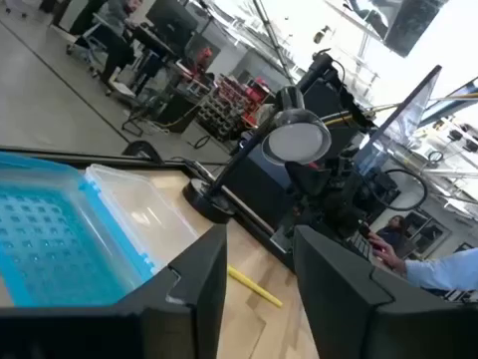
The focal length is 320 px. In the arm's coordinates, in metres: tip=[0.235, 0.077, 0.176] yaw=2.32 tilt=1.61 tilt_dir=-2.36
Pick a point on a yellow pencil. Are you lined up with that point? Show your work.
Yellow pencil: at (267, 297)
Spot straight below the gripper: below the picture
Error right in the picture ≈ 0.202 m
Error up in the picture ≈ 0.334 m
Picture right, in the arm's axes = (cos(yaw), sin(yaw)) = (cos(2.32), sin(2.32)) = (-0.681, 0.732)
Picture up, in the arm's axes = (-sin(yaw), cos(yaw)) = (-0.732, -0.681)
Move = error right × picture right + error up × picture up = 0.202 × (-0.681, 0.732) + 0.334 × (-0.732, -0.681) = (-0.382, -0.080) m
New position = tip + move = (0.235, 0.077) + (-0.382, -0.080) = (-0.147, -0.003) m
Length of the move = √((-0.382)² + (-0.080)²) = 0.390 m
Lined up (within 0.02 m)? 0.390 ≥ 0.02, so no
